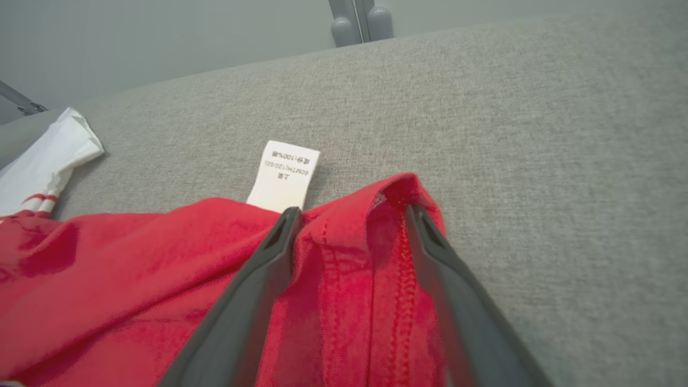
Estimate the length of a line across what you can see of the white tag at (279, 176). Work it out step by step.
Actual size ≈ 2.5 cm
Opposite edges: (258, 169), (308, 185)
Size in pixels = √((308 − 258)² + (185 − 169)²) = 52 px
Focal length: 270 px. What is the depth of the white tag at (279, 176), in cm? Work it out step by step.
Distance from the camera = focal length × actual size ÷ size in pixels = 270 × 2.5 ÷ 52 = 13.0 cm
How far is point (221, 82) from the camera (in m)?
0.214
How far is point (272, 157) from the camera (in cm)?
12.6
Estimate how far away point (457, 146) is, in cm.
12.1
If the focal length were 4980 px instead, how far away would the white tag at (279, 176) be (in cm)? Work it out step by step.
Distance from the camera = focal length × actual size ÷ size in pixels = 4980 × 2.5 ÷ 52 = 239.4 cm
